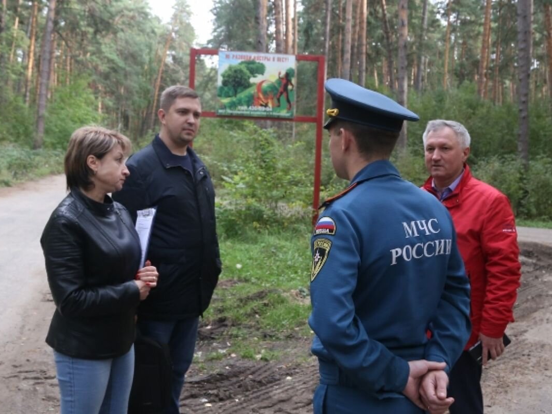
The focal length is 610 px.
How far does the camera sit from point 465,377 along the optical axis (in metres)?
3.26

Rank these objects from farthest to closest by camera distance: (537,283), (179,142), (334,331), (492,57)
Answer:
1. (492,57)
2. (537,283)
3. (179,142)
4. (334,331)

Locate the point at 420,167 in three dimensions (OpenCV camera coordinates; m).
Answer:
(4.90, -1.34, 20.95)

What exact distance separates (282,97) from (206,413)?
22.4ft

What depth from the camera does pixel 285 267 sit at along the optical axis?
31.3 ft

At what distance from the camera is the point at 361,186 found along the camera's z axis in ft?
7.03

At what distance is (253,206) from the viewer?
11939 mm

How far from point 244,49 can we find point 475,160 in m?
19.7

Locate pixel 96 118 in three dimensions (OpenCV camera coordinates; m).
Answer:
(-12.37, -6.11, 42.10)

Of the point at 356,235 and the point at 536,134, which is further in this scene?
the point at 536,134

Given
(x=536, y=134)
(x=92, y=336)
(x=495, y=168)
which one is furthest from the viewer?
(x=536, y=134)

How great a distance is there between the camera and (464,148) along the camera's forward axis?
3.49m

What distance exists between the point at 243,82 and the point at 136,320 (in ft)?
24.8

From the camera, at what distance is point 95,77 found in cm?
4226

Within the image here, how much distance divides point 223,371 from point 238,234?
6549 mm

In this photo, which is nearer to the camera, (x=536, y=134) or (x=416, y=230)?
(x=416, y=230)

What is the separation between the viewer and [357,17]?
32110 mm

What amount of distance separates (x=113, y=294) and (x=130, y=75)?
44834mm

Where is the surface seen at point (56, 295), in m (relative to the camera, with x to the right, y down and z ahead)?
(-0.97, 0.39, 2.69)

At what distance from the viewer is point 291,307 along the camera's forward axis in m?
7.24

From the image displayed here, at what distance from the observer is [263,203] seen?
1209cm

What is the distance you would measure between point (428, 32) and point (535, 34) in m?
7.95

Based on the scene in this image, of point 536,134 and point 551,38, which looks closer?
point 536,134
